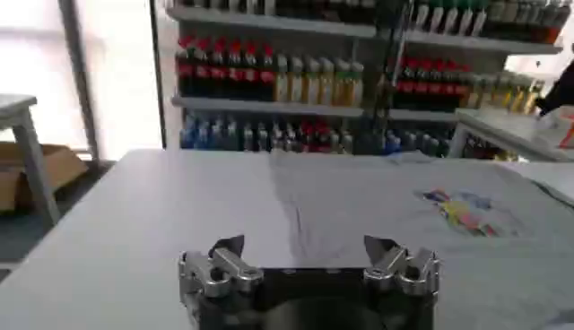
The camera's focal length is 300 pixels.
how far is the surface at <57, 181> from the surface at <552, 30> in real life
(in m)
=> 2.743m
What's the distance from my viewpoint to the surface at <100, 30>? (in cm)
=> 171.7cm
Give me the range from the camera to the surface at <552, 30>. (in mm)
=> 1455mm
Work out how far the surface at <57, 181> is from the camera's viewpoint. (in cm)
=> 169.0cm
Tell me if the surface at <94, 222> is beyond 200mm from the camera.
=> Yes
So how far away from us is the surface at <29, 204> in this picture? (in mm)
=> 1592mm
